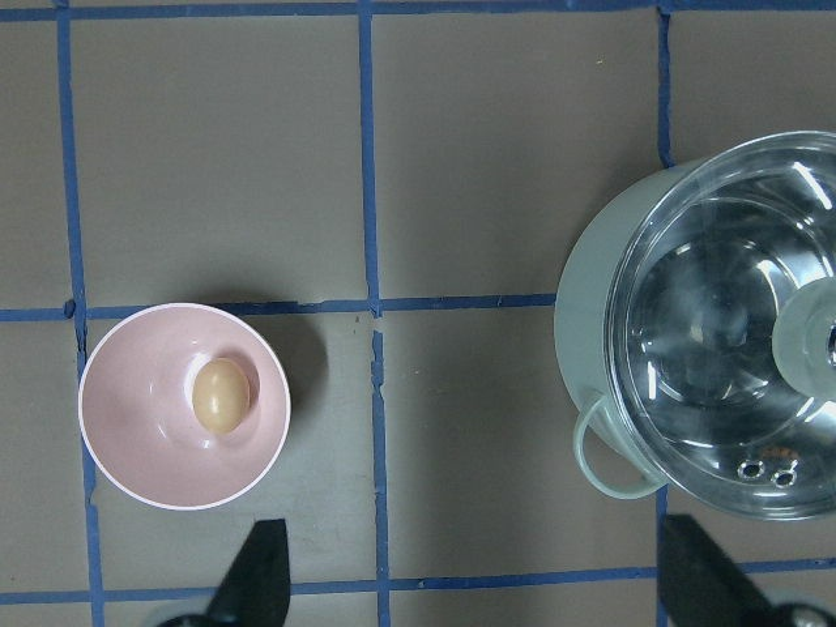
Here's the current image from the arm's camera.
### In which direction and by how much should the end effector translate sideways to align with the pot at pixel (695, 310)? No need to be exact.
Right 20 centimeters

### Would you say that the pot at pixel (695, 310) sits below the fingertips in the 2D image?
No

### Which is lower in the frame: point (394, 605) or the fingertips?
Point (394, 605)

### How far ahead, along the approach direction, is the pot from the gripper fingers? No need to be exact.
Approx. 31 centimeters

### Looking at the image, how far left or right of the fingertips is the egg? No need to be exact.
Left 17 centimeters

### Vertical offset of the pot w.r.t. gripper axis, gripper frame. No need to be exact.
Up 3 centimeters

